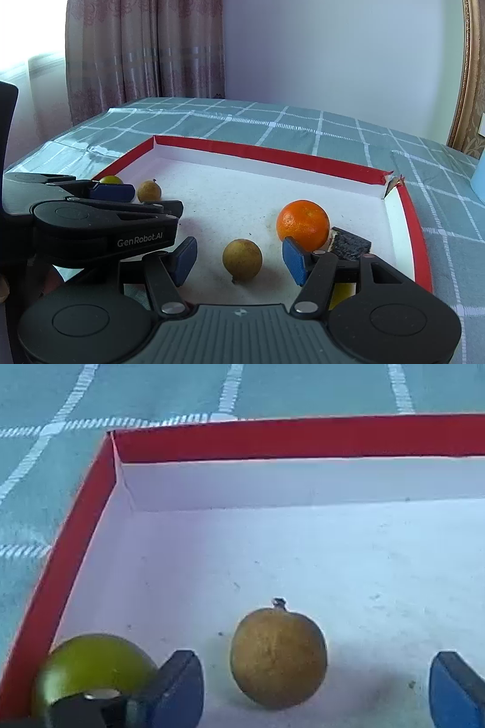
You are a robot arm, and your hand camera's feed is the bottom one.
### For a two-finger grasp, how wide is the brown longan seen at column 280, row 654?
2.6cm.

### Which one is less deep in the scene, the shallow red-rimmed white tray seen at column 71, row 555 or the green fruit seen at column 93, row 666?
The green fruit.

